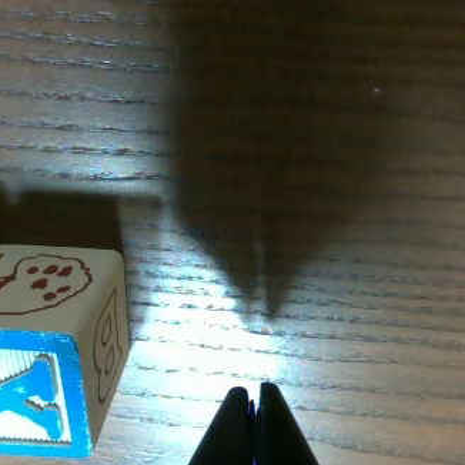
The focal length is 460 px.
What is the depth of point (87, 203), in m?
0.096
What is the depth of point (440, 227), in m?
0.097
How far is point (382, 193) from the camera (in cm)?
9.4
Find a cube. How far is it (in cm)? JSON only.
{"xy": [16, 337], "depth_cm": 7.5}
